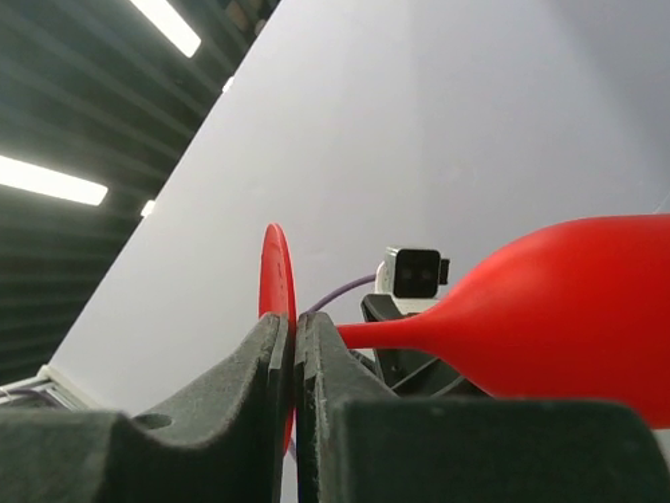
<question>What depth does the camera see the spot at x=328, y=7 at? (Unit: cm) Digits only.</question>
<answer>79.8</answer>
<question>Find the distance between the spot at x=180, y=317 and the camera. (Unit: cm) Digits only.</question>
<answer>83.3</answer>
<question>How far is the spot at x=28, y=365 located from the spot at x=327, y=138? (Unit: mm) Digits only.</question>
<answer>3214</answer>
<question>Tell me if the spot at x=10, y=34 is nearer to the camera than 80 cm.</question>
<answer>no</answer>
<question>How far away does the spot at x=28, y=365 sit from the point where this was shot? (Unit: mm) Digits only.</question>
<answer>3222</answer>
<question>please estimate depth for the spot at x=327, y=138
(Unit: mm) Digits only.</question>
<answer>795</answer>
